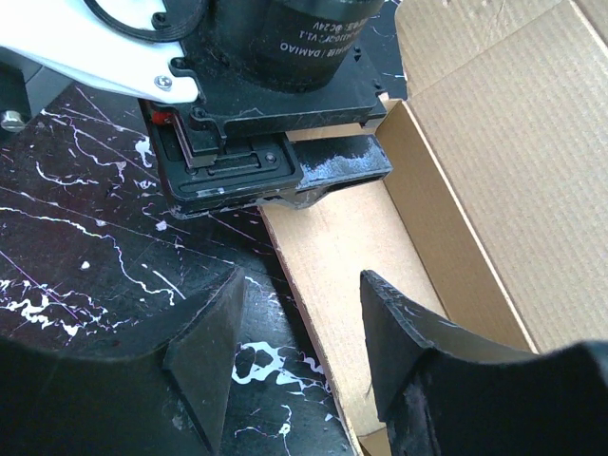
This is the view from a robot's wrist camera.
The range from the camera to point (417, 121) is 8.5 inches.
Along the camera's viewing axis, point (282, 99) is 5.1 inches out.
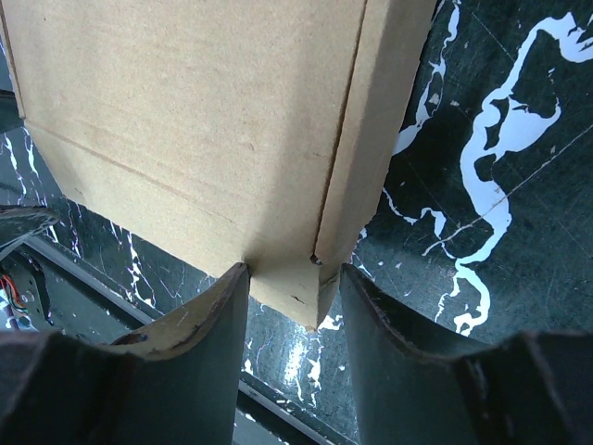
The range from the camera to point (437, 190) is 5.6 inches.
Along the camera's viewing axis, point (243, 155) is 4.7 inches out.
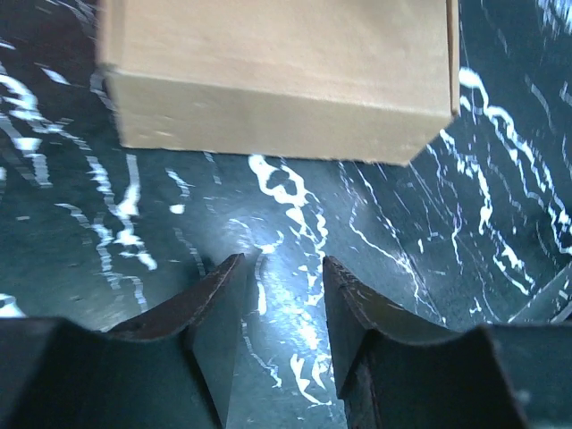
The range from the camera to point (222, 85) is 6.3 inches.
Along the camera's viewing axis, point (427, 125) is 7.8 inches out.
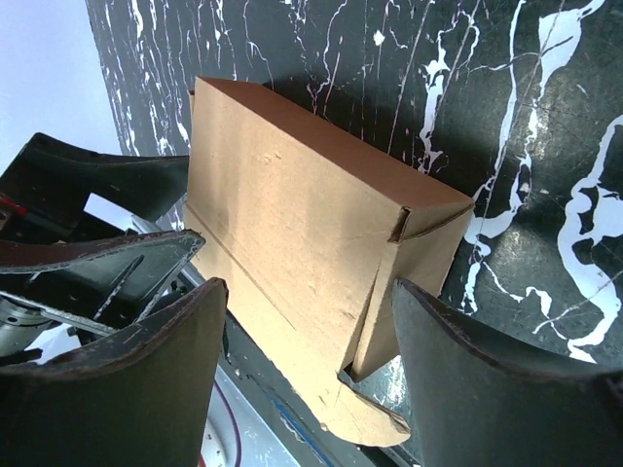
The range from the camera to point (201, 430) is 4.4 inches.
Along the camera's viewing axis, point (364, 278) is 5.9 inches out.
